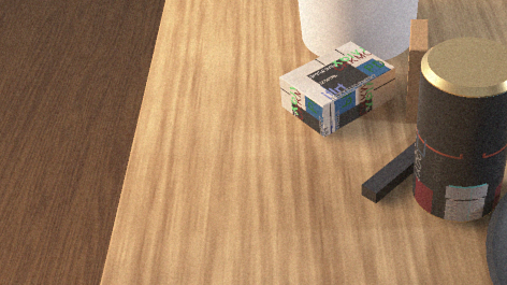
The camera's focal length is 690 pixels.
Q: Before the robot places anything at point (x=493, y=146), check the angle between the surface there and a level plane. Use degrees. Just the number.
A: 90
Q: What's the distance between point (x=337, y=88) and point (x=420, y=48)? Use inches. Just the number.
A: 3.1
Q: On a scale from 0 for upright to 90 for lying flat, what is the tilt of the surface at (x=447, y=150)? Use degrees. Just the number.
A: 0
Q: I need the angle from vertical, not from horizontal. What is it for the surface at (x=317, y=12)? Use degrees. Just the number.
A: 2
